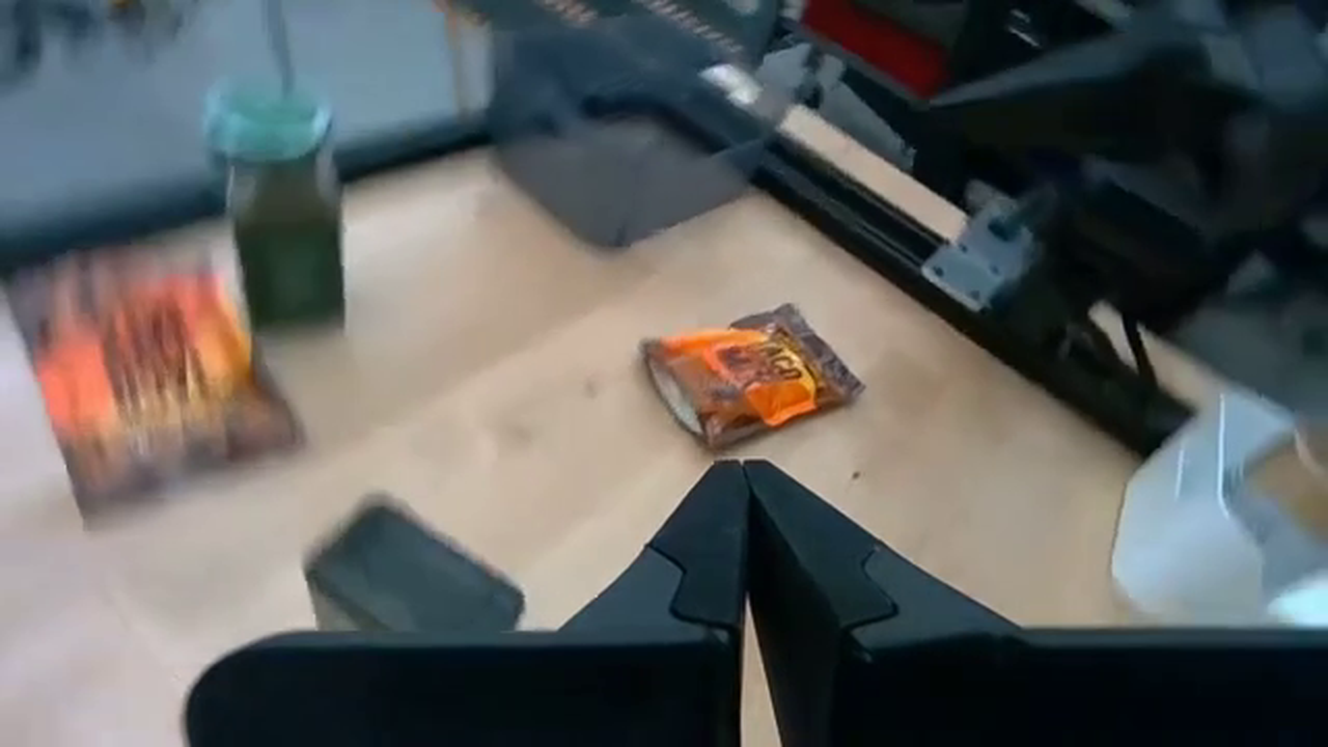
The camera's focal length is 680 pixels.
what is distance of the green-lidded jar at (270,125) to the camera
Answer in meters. Looks like 0.260m.
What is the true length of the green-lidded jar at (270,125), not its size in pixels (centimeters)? 10.2cm, roughly.
